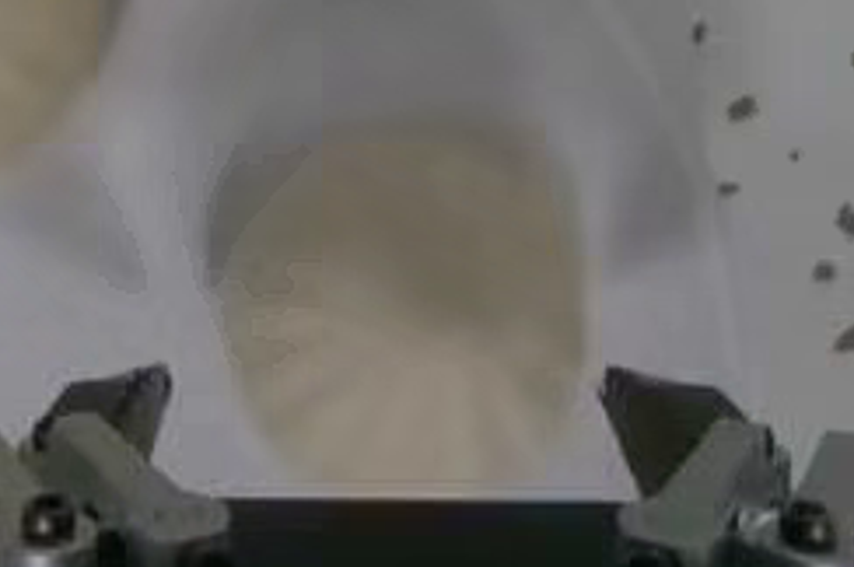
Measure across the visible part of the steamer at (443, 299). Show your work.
Real size ≈ 8.7 cm
Endpoints: (215, 299), (586, 299)
Size in pixels = 586 - 215 = 371 px
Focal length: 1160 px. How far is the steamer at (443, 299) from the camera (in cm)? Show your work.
Distance = focal length · real size / size in pixels = 1160 · 8.7 / 371 = 27.2 cm
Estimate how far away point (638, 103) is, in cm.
27.5
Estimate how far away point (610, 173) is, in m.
0.275
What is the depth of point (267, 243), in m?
0.269
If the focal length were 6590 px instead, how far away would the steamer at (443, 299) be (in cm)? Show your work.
Distance = focal length · real size / size in pixels = 6590 · 8.7 / 371 = 154.5 cm
